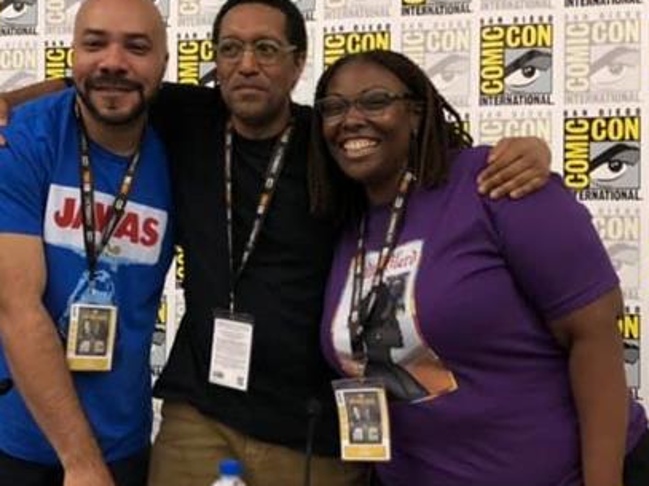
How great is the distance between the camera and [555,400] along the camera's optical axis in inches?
62.5

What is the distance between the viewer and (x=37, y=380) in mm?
1610

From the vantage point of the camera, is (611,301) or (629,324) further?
(629,324)

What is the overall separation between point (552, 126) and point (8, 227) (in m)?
1.66

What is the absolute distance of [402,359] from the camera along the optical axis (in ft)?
5.38

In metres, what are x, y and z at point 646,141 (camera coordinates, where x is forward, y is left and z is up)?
(2.63, -0.94, 0.30)

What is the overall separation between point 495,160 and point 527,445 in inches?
20.3

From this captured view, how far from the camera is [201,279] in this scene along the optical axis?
191 cm

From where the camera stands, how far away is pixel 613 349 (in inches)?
61.1

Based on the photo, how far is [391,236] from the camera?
5.60 feet

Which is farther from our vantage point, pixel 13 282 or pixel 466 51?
pixel 466 51

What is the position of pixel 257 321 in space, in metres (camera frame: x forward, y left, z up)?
(1.84, 0.14, -0.16)

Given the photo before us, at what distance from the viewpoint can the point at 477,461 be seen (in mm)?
1574

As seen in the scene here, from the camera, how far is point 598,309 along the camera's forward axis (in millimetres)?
1551

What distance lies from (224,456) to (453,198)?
0.74 metres

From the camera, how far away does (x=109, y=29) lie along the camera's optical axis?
181cm

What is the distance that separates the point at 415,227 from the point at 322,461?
554 millimetres

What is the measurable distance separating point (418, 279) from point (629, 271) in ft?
4.08

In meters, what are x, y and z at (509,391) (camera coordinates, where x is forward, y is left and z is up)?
(1.57, -0.32, -0.26)

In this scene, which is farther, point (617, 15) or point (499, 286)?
point (617, 15)

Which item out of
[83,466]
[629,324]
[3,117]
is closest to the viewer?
[83,466]

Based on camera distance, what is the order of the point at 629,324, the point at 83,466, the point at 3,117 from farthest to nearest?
1. the point at 629,324
2. the point at 3,117
3. the point at 83,466

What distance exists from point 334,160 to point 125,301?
526 mm
